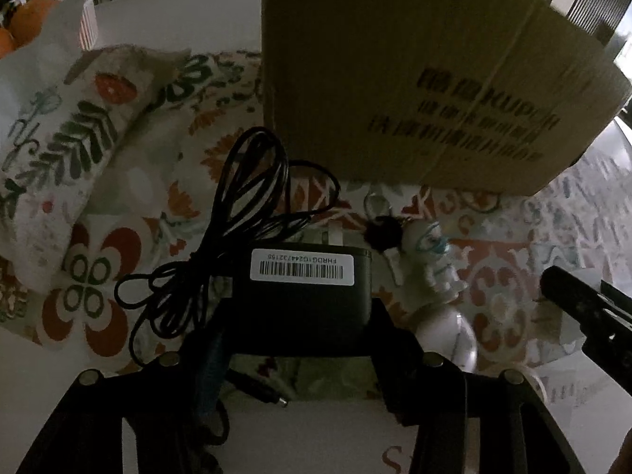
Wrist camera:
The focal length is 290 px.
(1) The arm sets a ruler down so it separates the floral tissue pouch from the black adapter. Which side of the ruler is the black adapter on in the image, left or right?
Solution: right
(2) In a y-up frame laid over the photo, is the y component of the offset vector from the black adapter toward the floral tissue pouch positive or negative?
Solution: positive
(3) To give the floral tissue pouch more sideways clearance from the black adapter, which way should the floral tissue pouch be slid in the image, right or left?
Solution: left
